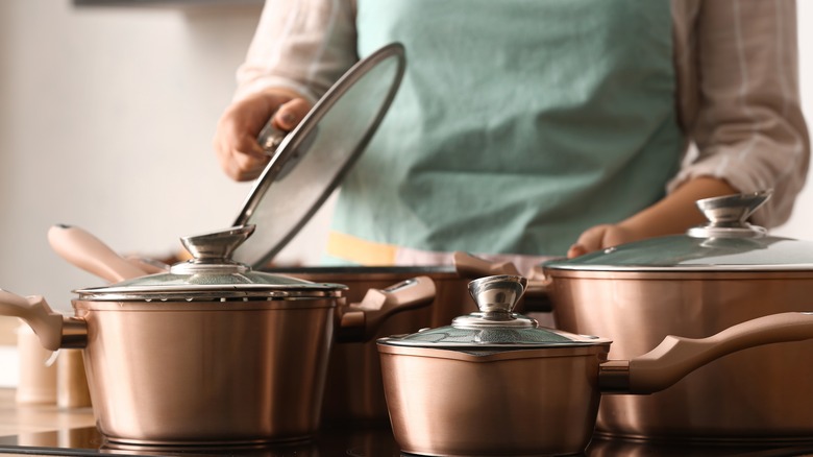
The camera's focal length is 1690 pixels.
The copper saucepan lid at (211, 278) has a depth from the camera of 121 cm.
The segment joining the saucepan handle at (509, 268) and the beige handle at (384, 307) has a length of 14 cm.
Of the beige handle at (384, 307) and the point at (782, 125), the one in front from the camera's view is the beige handle at (384, 307).
With the point at (465, 374) set to zero depth, the point at (636, 1) sits at 78 cm.
In camera coordinates, the saucepan handle at (509, 268) has a depth of 139 cm.
distance from the copper saucepan lid at (211, 278) to the point at (670, 311) is roughly 33 cm
